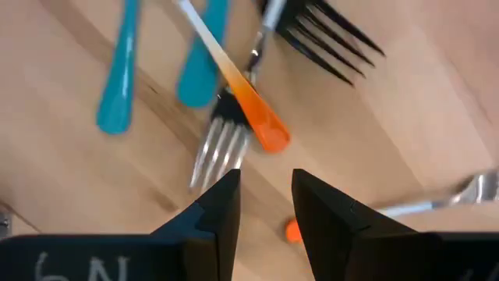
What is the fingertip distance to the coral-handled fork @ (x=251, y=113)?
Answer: roughly 4.9 centimeters
